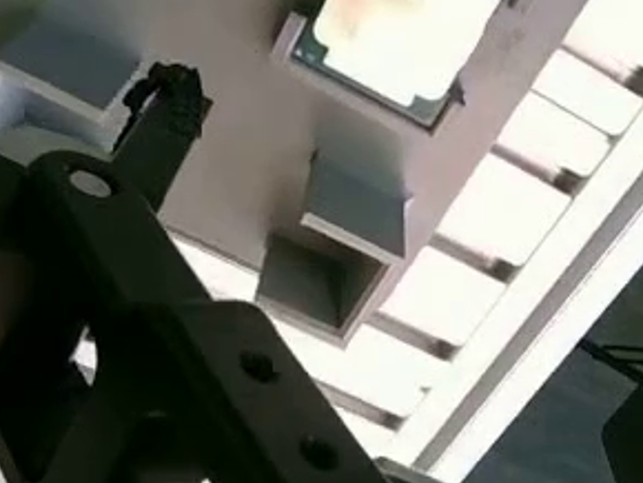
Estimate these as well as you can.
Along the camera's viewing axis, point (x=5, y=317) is 10.4cm out.
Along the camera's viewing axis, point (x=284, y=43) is 25.7cm out.
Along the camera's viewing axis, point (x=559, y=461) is 145.9cm out.
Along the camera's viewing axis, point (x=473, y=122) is 27.6cm out.
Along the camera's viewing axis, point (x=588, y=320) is 31.6cm out.
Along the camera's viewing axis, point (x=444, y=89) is 25.6cm out.
